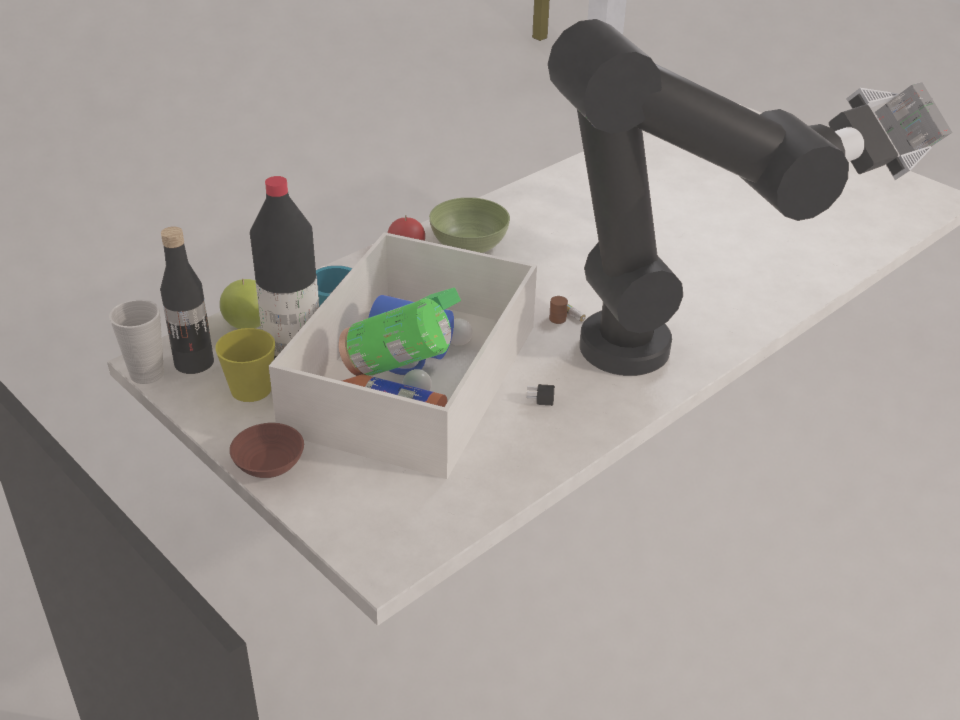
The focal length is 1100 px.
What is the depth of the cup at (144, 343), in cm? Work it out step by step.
Actual span ≈ 12.4 cm
Opposite edges: (130, 301), (156, 380)
Span in pixels = sqrt((156 - 130)^2 + (380 - 301)^2) = 83 px
Distance from the camera = focal length * actual span / span in pixels = 1100 * 12.4 / 83 = 164.3 cm
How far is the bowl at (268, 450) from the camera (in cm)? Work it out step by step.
Actual span ≈ 9.8 cm
Opposite edges: (229, 450), (302, 450)
Span in pixels = 302 - 229 = 73 px
Distance from the camera = focal length * actual span / span in pixels = 1100 * 9.8 / 73 = 147.7 cm
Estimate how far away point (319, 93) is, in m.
4.358
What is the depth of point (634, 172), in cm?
148.9
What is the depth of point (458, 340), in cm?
170.6
